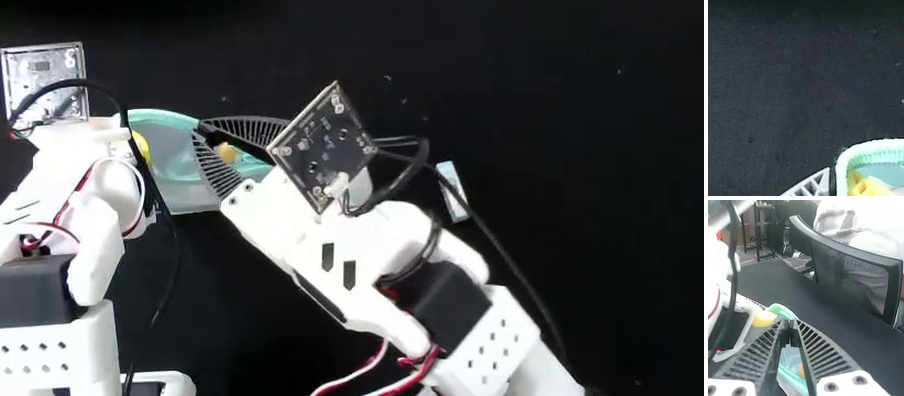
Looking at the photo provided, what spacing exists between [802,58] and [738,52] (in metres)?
0.05

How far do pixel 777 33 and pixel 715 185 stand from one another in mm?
133

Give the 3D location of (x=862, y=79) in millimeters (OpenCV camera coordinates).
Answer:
(46, -15, 303)

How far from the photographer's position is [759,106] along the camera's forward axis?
1.003 ft

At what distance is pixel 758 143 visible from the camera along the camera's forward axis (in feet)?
0.97

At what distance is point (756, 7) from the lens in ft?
1.11

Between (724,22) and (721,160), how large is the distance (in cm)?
11.8

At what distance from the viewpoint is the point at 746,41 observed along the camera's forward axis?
1.073 ft

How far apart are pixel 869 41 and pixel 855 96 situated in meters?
0.05

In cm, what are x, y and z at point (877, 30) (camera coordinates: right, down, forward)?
(6.1, -5.8, 31.7)

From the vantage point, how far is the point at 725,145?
11.71 inches

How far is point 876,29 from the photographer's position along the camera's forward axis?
0.32 metres

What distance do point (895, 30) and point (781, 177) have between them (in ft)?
0.50

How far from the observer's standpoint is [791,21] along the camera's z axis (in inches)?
12.95

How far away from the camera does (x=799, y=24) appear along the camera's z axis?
327 millimetres

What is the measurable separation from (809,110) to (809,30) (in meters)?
0.07

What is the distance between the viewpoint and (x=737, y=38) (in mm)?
329

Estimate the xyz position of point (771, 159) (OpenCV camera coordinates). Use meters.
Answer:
(-0.026, 0.047, 0.290)
